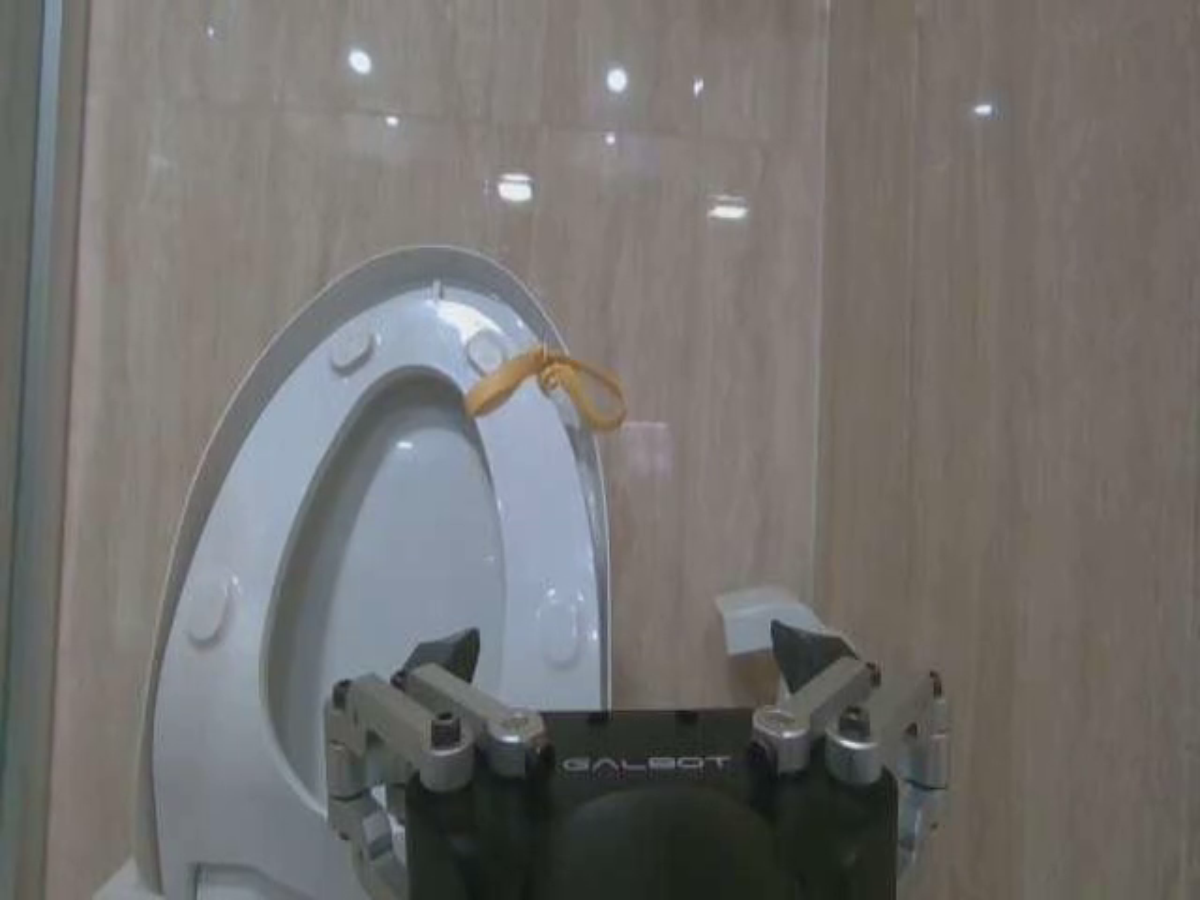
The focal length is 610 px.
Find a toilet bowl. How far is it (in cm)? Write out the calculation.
Pixel: (364, 520)
Edge pixels: (175, 550), (607, 645)
Size in the image = sqrt((607 - 175)**2 + (645 - 550)**2) = 442 px
Actual size ~ 37.9 cm
Distance = focal length * actual size / size in the image = 610 * 37.9 / 442 = 52.3 cm
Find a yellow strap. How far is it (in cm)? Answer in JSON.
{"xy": [555, 370], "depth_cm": 54.9}
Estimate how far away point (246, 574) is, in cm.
51.1
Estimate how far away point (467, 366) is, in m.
0.568
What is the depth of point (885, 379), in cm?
54.1
